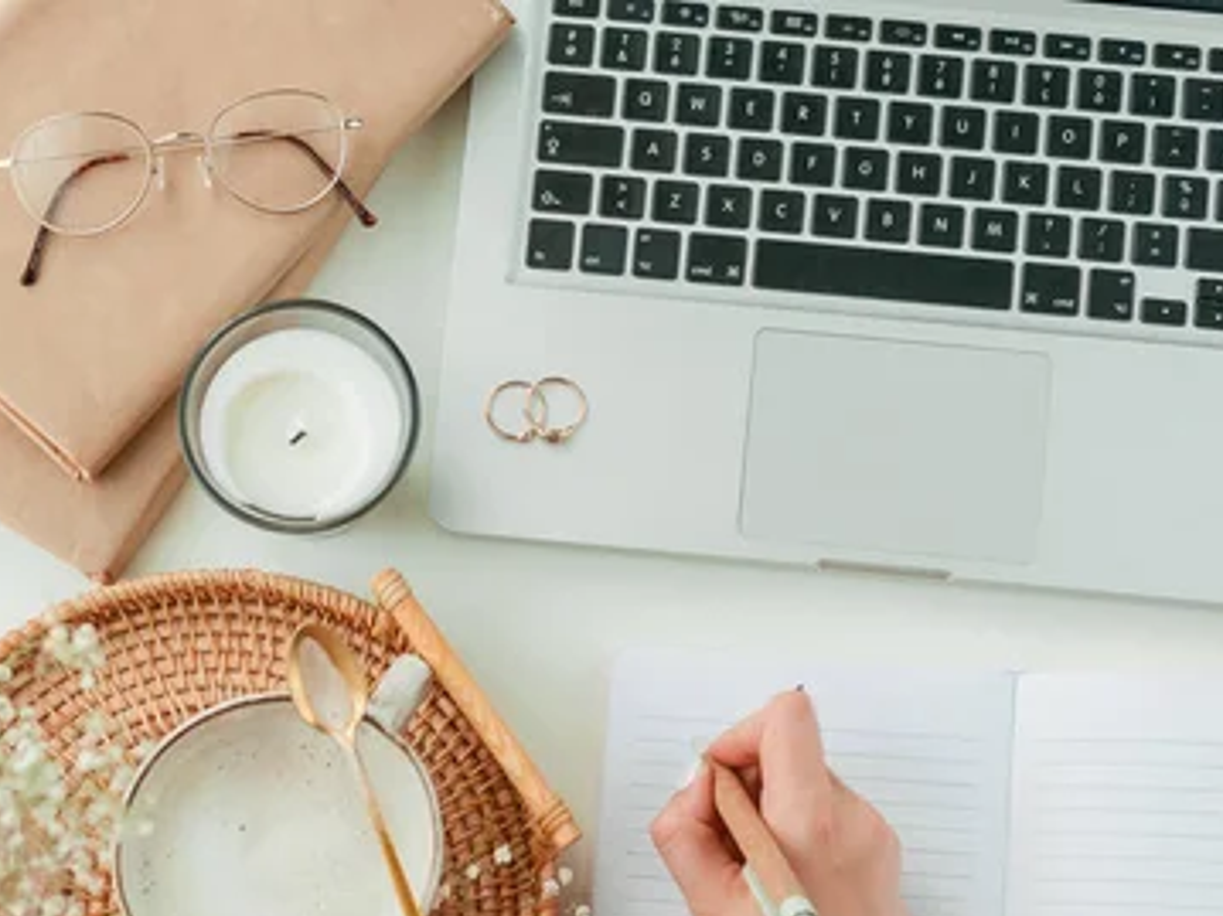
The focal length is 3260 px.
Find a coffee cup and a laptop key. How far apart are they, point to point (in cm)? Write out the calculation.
Coffee cup: pixel (277, 849), depth ≈ 108.7 cm
Laptop key: pixel (884, 274), depth ≈ 115.7 cm
Difference across the image ≈ 29.2 cm
Depth difference = 115.7 - 108.7 = 7.0 cm
Straight-line distance = √(difference across the image² + depth difference²) = √(29.2² + 7.0²) = 30.0 cm
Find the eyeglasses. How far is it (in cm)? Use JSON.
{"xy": [131, 165], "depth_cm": 115.2}
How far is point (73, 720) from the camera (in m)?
1.134
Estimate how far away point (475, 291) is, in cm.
116.5
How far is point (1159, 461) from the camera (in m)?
1.143
